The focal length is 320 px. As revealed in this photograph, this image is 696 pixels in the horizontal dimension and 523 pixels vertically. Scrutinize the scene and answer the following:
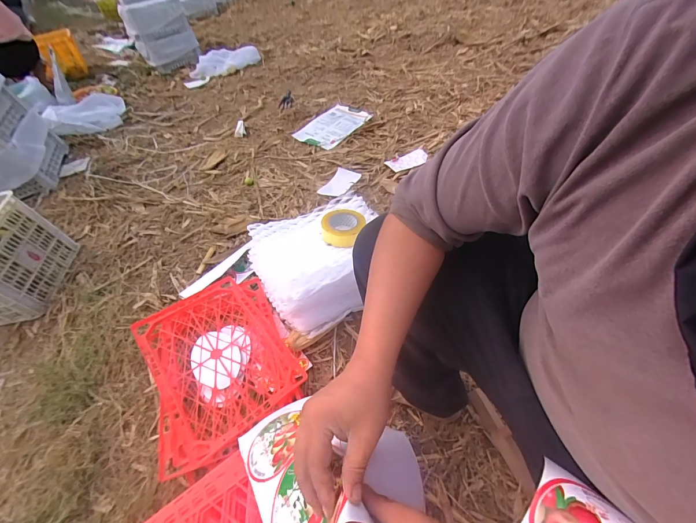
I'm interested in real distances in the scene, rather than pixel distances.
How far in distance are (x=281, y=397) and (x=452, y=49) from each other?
240.8 centimetres

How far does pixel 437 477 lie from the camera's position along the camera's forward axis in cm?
68.1

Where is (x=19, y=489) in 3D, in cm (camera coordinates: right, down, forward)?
(-70.4, 48.7, 68.6)

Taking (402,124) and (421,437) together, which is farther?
(402,124)

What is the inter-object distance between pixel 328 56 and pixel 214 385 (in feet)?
6.64

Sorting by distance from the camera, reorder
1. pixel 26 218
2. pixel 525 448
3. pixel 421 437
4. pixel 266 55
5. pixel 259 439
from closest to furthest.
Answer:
1. pixel 525 448
2. pixel 259 439
3. pixel 421 437
4. pixel 26 218
5. pixel 266 55

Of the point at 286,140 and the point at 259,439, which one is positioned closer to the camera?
the point at 259,439

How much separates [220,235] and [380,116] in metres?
1.02

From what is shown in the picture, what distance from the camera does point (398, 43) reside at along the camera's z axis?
7.467 feet

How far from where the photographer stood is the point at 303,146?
1.53 m

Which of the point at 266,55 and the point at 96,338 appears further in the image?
the point at 266,55

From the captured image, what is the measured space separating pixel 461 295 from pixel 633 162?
0.919 feet

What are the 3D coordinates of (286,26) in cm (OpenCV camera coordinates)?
(-43.8, -166.7, 227.9)

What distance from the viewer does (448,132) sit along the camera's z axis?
1504mm

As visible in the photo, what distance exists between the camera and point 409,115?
1.66 metres

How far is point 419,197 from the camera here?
38.2 cm

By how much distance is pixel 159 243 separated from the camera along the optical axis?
115.1 cm

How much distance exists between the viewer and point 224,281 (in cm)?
94.3

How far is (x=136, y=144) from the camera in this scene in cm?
157.6

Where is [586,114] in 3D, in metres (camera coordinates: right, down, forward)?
(0.155, -0.095, 0.208)

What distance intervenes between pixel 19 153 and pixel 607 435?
1.86 metres

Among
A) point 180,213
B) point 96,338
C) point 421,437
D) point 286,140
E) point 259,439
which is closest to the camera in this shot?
point 259,439

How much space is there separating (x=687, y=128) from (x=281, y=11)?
2848 mm
